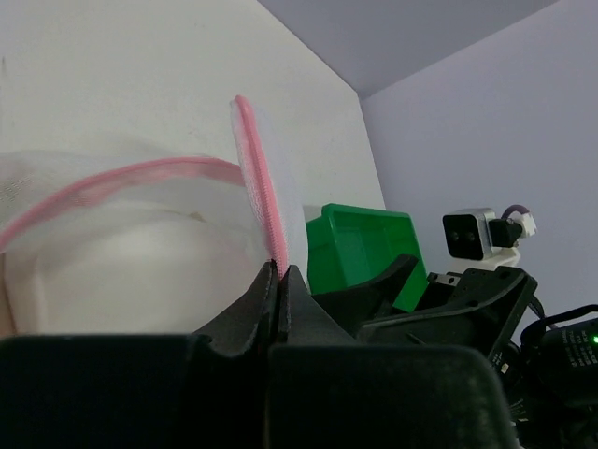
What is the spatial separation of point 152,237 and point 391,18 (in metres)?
0.636

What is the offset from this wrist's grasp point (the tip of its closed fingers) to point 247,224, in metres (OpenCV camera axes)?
(-0.051, -0.021, 0.265)

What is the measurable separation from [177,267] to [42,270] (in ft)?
0.341

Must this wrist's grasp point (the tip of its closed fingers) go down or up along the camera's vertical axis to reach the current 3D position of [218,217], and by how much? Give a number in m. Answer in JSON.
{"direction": "up", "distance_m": 0.028}

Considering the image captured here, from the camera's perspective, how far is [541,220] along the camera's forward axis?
0.710 m

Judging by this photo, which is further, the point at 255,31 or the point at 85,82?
the point at 255,31

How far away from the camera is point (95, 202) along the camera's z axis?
0.279 m

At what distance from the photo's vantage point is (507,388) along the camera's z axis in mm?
277

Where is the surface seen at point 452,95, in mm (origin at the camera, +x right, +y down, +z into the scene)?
(353, -298, 826)

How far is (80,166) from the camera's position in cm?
27.6

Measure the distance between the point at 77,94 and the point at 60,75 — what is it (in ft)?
0.057

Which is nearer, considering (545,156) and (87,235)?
(87,235)

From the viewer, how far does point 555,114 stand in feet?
2.339

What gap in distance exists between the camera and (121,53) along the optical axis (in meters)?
0.340

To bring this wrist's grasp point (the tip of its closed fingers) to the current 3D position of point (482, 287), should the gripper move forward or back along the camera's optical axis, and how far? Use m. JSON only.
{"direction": "forward", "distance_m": 0.094}

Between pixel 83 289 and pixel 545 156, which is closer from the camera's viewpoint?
pixel 83 289

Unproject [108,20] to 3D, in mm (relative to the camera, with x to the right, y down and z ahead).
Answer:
(-177, -194, 339)

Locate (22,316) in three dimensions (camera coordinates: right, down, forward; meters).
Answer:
(-0.168, 0.055, 0.221)

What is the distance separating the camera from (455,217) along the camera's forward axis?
0.993 feet

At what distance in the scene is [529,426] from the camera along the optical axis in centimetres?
28.8

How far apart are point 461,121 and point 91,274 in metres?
0.802

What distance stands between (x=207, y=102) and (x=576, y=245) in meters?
0.697

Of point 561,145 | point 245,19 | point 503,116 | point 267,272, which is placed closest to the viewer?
point 267,272

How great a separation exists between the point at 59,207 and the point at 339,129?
58.1 cm

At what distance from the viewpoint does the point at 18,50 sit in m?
0.264

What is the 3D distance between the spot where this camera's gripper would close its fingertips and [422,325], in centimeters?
12.1

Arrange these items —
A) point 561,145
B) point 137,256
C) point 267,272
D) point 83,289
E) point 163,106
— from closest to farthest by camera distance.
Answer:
point 267,272 → point 83,289 → point 137,256 → point 163,106 → point 561,145
